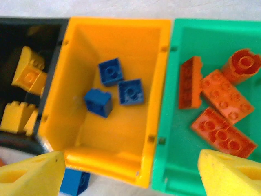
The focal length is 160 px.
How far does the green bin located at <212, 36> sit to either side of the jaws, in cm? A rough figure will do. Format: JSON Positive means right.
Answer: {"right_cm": 8}
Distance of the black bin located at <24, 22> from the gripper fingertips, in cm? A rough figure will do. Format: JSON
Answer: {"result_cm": 23}
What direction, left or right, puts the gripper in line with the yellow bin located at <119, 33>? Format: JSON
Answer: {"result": "left"}
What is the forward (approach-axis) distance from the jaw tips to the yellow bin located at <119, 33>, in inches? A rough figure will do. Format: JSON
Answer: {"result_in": 5}
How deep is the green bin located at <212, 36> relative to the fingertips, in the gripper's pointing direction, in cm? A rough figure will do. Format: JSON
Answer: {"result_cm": 11}
